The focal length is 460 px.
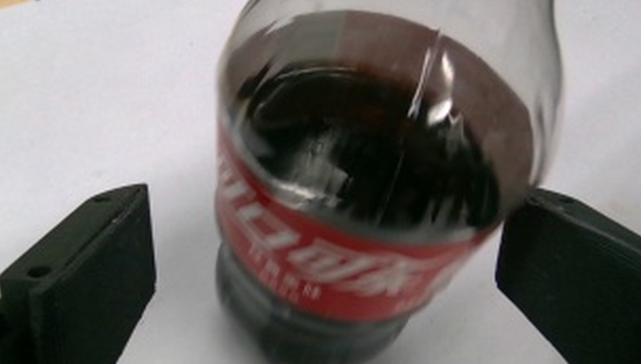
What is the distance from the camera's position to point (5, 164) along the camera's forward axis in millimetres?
174

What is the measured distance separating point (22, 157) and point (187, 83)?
0.08 m

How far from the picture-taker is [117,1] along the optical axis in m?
0.25

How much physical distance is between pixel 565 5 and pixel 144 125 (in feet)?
0.97

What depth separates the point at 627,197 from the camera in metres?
0.23

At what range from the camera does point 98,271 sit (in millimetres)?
76

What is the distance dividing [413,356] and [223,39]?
18.1 centimetres

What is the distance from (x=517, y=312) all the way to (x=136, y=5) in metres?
0.24

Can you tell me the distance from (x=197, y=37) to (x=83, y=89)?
0.215 feet

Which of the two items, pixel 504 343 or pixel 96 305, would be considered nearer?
pixel 96 305

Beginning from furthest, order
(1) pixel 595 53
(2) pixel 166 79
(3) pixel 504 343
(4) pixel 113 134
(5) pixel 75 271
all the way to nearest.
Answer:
1. (1) pixel 595 53
2. (2) pixel 166 79
3. (4) pixel 113 134
4. (3) pixel 504 343
5. (5) pixel 75 271

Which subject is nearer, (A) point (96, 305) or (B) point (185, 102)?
(A) point (96, 305)

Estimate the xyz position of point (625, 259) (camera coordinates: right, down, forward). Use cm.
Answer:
(5.1, 1.3, 7.9)

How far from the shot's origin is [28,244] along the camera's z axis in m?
0.16

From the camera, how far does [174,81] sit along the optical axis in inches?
8.59

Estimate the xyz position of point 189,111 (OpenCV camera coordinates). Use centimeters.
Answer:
(-6.0, -3.2, 20.9)

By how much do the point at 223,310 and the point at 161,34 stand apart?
152 millimetres

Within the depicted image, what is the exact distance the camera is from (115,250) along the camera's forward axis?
0.08 metres

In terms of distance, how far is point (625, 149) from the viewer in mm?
250

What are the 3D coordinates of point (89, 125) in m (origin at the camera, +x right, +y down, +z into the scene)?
(-0.099, -0.024, 0.193)

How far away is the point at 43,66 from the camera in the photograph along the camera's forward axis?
0.21 meters

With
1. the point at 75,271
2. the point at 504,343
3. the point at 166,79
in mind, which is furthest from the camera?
the point at 166,79

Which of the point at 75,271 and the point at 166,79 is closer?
the point at 75,271
